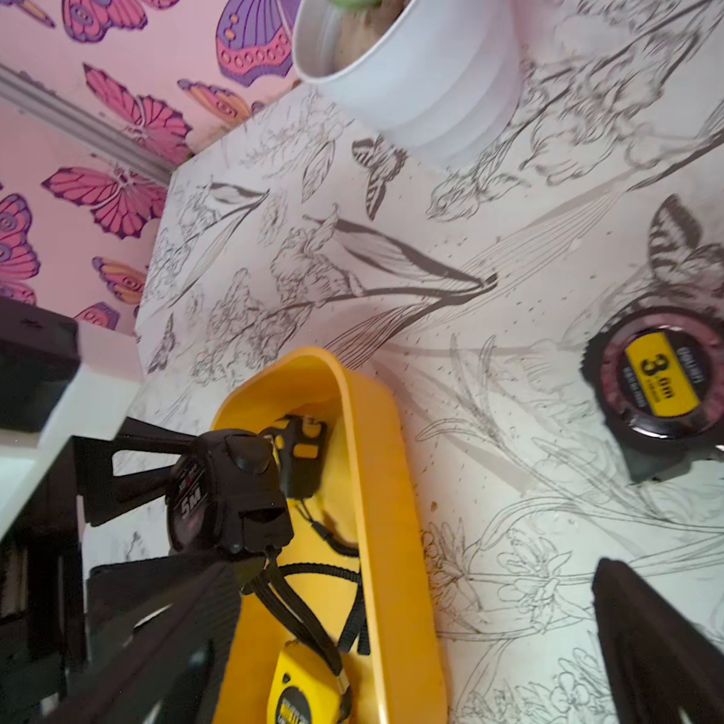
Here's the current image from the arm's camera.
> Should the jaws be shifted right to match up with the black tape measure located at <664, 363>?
Yes
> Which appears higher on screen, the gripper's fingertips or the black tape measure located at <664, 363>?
The black tape measure located at <664, 363>
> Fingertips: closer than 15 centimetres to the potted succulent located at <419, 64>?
No
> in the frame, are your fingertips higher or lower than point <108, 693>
Higher
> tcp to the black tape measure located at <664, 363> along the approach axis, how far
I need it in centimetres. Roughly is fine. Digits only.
9
